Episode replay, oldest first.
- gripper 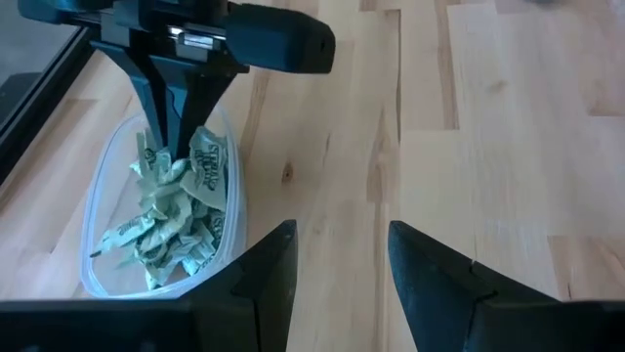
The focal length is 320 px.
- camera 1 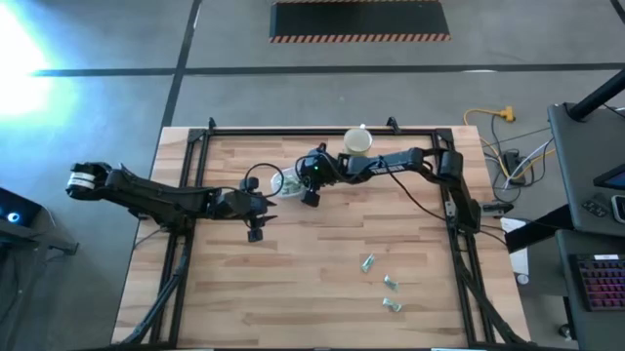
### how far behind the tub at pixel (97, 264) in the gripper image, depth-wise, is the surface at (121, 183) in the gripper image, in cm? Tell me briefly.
About 4 centimetres further away.

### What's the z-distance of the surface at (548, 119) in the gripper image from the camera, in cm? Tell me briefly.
Roughly 23 centimetres.

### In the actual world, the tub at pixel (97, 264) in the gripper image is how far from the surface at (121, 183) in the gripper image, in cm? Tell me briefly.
Roughly 7 centimetres.

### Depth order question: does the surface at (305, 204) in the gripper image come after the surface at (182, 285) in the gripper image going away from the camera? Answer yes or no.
Yes.

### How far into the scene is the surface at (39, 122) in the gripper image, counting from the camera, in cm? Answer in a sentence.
I'd estimate 32 centimetres.

